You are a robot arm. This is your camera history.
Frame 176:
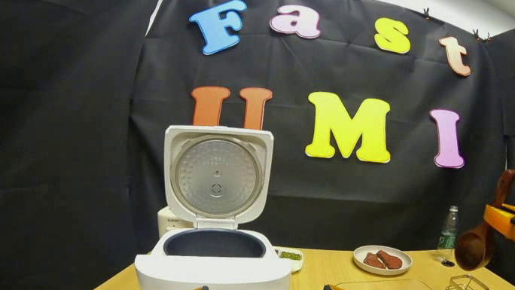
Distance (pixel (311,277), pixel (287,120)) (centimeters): 65
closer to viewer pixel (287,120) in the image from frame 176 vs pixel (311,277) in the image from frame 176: pixel (311,277) in the image from frame 176
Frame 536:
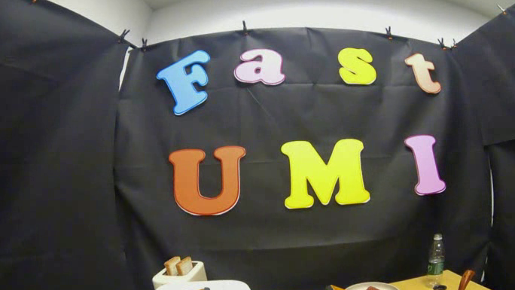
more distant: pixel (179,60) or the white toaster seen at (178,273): pixel (179,60)
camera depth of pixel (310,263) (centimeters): 83
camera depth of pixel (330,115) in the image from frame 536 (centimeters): 101
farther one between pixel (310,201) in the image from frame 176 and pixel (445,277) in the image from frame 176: pixel (310,201) in the image from frame 176
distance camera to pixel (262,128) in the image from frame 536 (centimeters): 102
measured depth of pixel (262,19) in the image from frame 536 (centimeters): 121
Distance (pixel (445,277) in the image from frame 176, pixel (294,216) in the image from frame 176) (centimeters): 62
